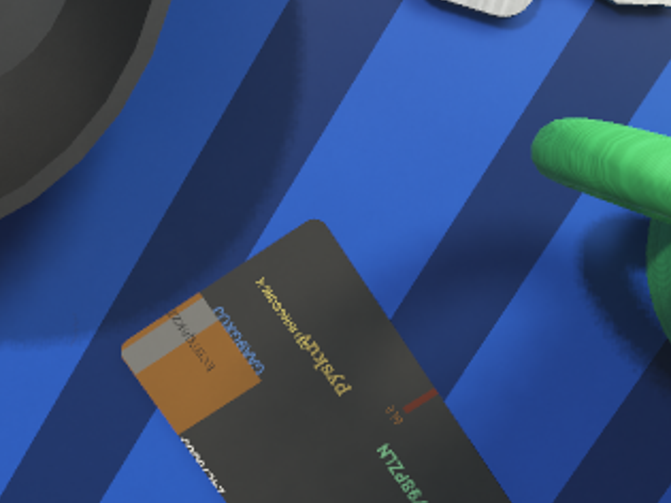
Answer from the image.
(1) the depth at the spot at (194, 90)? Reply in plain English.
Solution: It's roughly 19.1 cm from the lens.
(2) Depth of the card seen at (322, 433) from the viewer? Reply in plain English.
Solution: It's roughly 19.9 cm from the lens.
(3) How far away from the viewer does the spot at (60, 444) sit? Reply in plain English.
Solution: I'd estimate 20.3 cm.
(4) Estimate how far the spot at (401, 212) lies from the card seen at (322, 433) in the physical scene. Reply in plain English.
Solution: Around 5.2 cm, point to point.
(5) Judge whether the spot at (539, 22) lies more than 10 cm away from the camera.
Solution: yes
